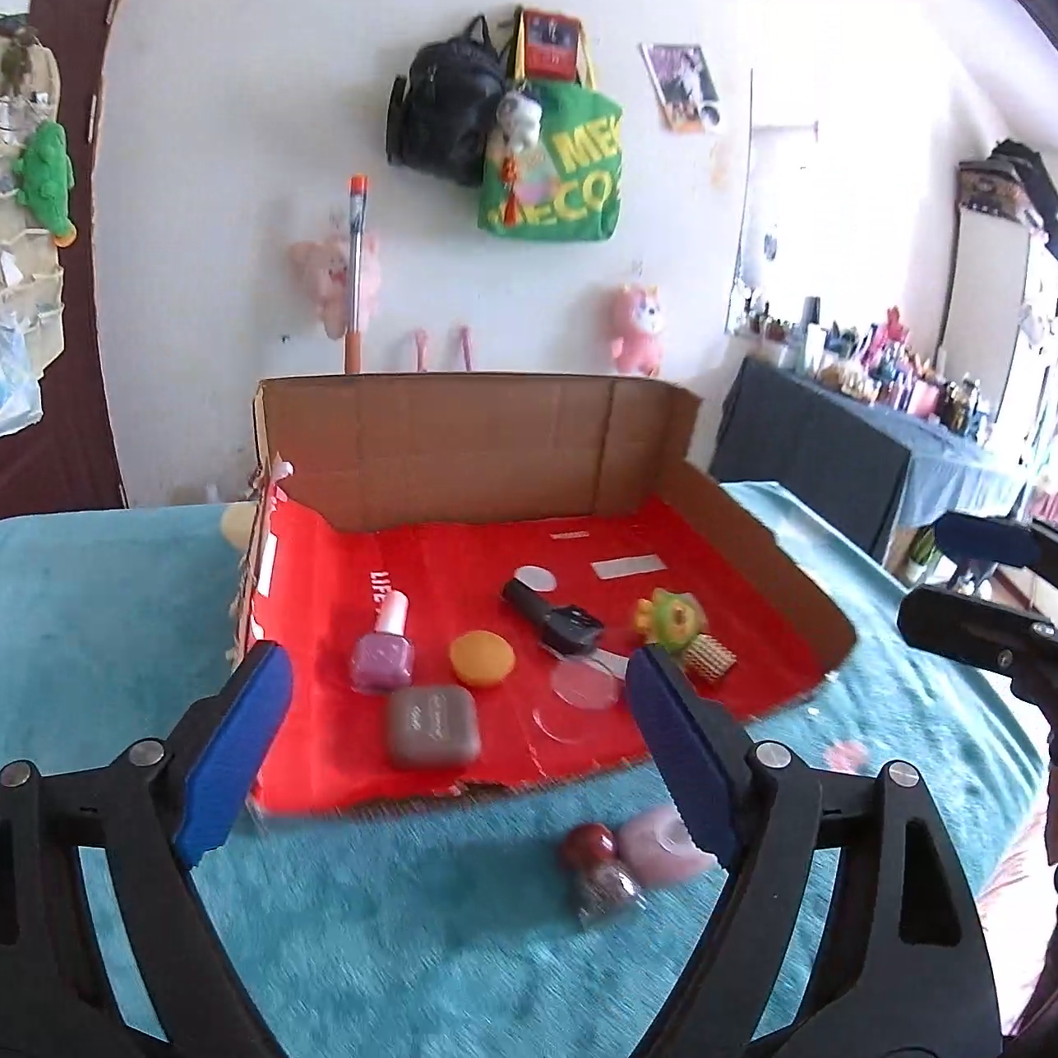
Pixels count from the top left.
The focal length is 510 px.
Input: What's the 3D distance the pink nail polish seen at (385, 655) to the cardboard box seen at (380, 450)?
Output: I'd say 16.9 centimeters.
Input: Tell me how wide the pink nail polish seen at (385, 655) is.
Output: Best guess: 3.2 centimeters.
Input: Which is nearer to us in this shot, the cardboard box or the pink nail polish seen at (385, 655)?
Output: That would be the pink nail polish.
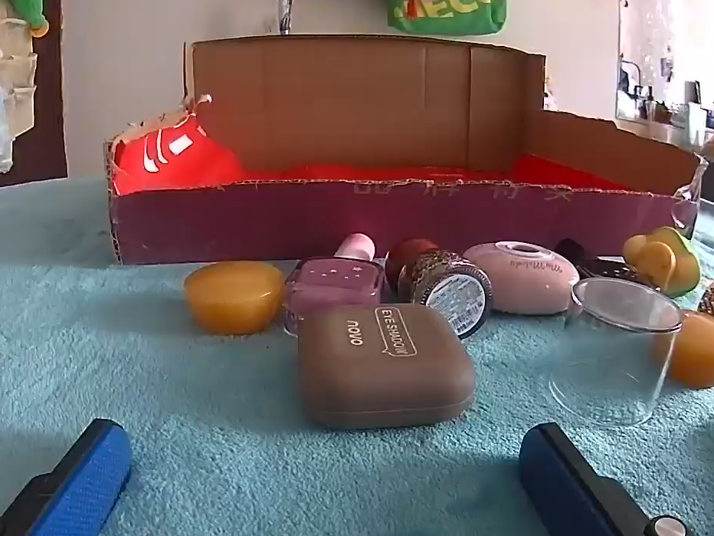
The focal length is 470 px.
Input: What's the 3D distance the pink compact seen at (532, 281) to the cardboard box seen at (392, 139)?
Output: I'd say 32.9 centimeters.
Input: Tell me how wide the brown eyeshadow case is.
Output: Best guess: 4.6 centimeters.
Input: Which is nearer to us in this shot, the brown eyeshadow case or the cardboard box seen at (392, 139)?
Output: That would be the brown eyeshadow case.
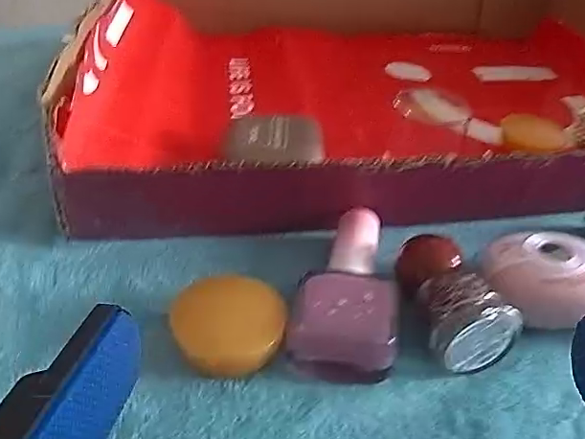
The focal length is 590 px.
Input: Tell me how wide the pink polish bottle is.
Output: Best guess: 3.3 centimeters.
